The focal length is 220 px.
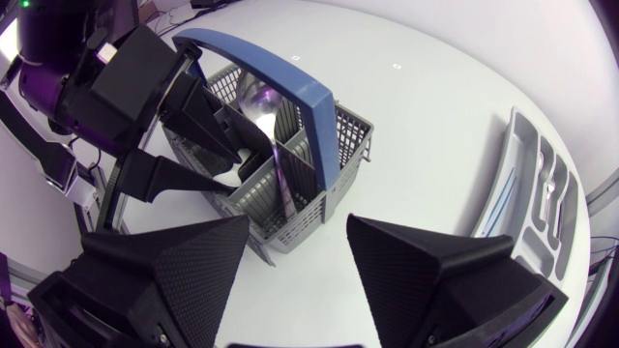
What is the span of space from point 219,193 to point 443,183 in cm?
31.1

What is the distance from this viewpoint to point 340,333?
0.676 ft

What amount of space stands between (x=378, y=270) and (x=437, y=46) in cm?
66.4

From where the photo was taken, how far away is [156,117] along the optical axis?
5.13 inches

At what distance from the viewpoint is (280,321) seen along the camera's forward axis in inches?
8.67

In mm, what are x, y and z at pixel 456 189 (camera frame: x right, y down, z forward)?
(242, 42, 280)

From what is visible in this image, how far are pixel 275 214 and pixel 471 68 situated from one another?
0.624 m

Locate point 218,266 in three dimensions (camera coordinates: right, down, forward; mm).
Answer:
(-33, 41, 76)

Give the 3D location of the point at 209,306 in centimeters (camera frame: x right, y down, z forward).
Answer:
(-3.5, 5.6, 6.6)

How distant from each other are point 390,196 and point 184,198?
31.5 centimetres

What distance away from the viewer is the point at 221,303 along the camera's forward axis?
0.077 meters

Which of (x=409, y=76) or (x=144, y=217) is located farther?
(x=409, y=76)

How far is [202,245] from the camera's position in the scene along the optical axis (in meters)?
0.065

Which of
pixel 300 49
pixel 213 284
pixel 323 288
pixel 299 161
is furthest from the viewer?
pixel 300 49

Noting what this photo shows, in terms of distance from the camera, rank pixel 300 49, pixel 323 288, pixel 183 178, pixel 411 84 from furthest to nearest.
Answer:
pixel 300 49 > pixel 411 84 > pixel 323 288 > pixel 183 178

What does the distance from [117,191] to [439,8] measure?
30.75 inches

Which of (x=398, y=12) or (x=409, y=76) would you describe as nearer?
(x=409, y=76)

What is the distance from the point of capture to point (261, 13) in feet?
2.174

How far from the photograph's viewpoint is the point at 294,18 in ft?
1.962

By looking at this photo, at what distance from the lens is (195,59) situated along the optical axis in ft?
0.523

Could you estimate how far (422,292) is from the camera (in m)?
0.049

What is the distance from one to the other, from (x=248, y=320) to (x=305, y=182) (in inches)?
7.65

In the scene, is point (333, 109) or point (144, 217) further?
point (144, 217)
